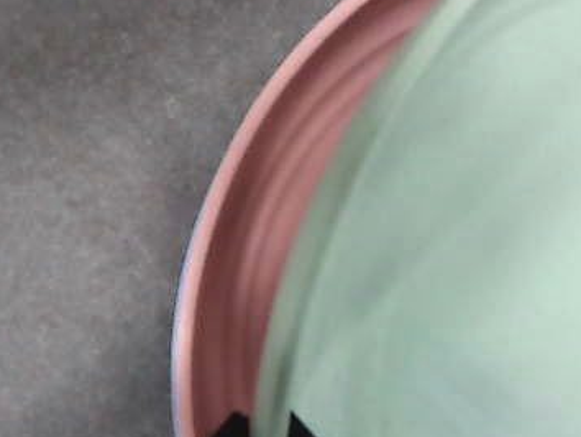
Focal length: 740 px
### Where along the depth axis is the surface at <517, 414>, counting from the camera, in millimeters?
142 mm.

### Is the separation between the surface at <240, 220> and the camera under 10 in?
Yes.

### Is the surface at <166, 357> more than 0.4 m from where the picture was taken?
No.

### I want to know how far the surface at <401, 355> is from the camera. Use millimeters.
126 mm.

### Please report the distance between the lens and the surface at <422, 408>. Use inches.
5.2 in.

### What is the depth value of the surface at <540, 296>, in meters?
0.138 m.

